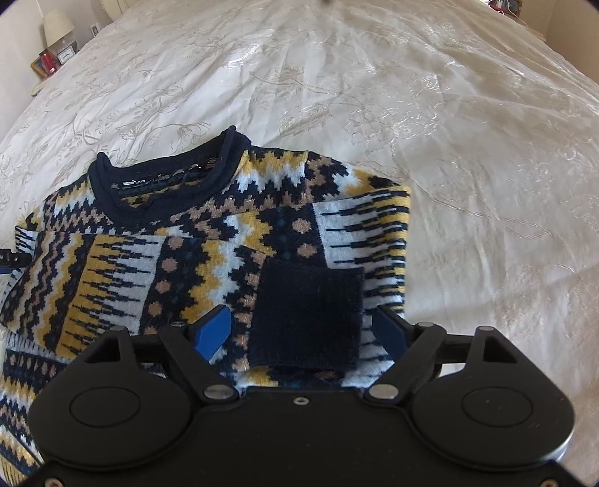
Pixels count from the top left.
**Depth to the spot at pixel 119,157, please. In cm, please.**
27 centimetres

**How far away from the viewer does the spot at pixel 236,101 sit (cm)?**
28 centimetres

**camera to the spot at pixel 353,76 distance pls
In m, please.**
0.30 metres

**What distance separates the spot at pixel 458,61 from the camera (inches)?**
12 inches

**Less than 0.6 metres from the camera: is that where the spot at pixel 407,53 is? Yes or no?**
yes

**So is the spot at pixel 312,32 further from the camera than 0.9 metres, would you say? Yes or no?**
no

